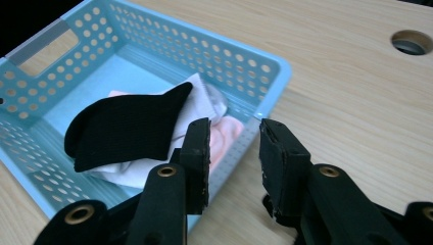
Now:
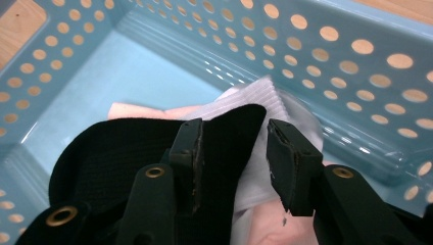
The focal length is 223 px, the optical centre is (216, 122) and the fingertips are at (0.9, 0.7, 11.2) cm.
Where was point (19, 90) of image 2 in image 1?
[52, 81]
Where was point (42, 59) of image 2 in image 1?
[70, 65]
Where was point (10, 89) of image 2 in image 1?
[48, 80]
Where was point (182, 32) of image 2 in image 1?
[157, 56]
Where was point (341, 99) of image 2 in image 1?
[235, 86]
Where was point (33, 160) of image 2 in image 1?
[51, 127]
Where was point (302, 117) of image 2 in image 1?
[216, 95]
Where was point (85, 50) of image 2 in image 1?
[95, 64]
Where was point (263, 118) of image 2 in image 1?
[192, 91]
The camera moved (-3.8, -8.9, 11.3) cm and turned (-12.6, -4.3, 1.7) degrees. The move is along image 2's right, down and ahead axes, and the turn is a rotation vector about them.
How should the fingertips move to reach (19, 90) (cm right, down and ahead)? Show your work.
In image 1: (52, 81)
Lens distortion: small
Corrected for the turn = (52, 81) rotated by (12.6, 4.3, -1.7) degrees = (65, 36)
Parallax in y = 36 - 90 = -54 px
Pixels from centre = 36 - 122 = -86 px
Depth = (focal length * move down - pixels from centre * move ahead) / parallax = (223 * (-8.9) - (-86) * 11.3) / (-54) = (-1984.7 - (-971.8)) / (-54) = -1012.9 / (-54) = 18.8 cm
Right of the camera ≈ -16.8 cm
Down from the camera ≈ -2.7 cm
Offset = (right, down, depth) - fingertips = (-16.8, -2.7, 18.8) - (0.9, 0.7, 11.2) = (-17.7, -3.4, 7.6) cm
If I closed now, would that point be between the fingertips? no
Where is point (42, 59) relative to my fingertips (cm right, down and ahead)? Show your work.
In image 1: (70, 65)
Lens distortion: small
Corrected for the turn = (70, 65) rotated by (12.6, 4.3, -1.7) degrees = (80, 17)
Parallax in y = 17 - 59 = -42 px
Pixels from centre = 17 - 122 = -105 px
Depth = (focal length * move down - pixels from centre * move ahead) / parallax = (223 * (-8.9) - (-105) * 11.3) / (-42) = (-1984.7 - (-1186.5)) / (-42) = -798.2 / (-42) = 19.0 cm
Right of the camera = (x - centre x) * depth / focal length = (42 - 216) * 19.0 / 223 = -14.8 cm
Down from the camera = (y - centre y) * depth / focal length = (59 - 122) * 19.0 / 223 = -5.4 cm
Offset = (right, down, depth) - fingertips = (-14.8, -5.4, 19.0) - (0.9, 0.7, 11.2) = (-15.7, -6.1, 7.8) cm
If I closed now, would that point be between the fingertips? no
